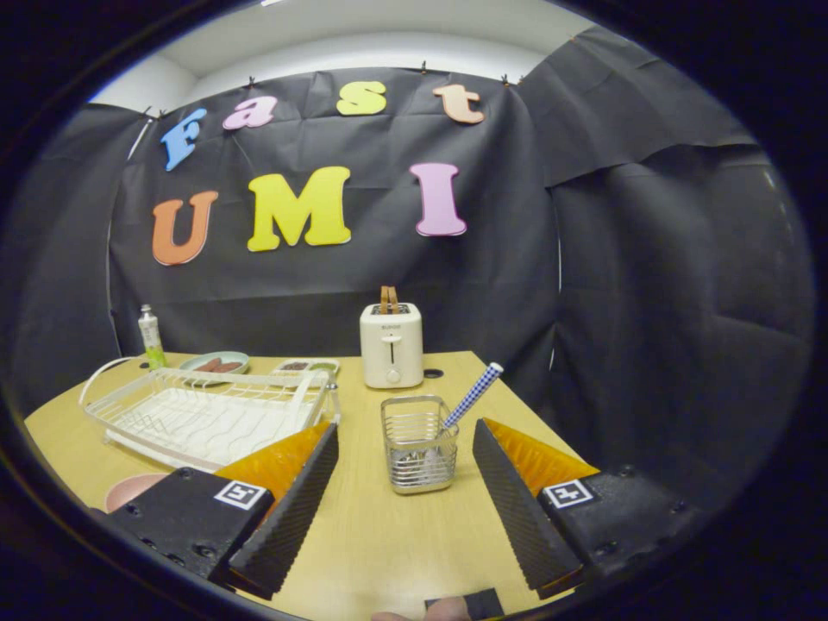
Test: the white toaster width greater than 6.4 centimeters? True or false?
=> True.
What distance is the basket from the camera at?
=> Approximately 23.4 centimeters.
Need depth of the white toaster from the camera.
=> Approximately 52.0 centimeters.
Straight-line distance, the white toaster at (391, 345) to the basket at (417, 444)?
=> Approximately 29.8 centimeters.
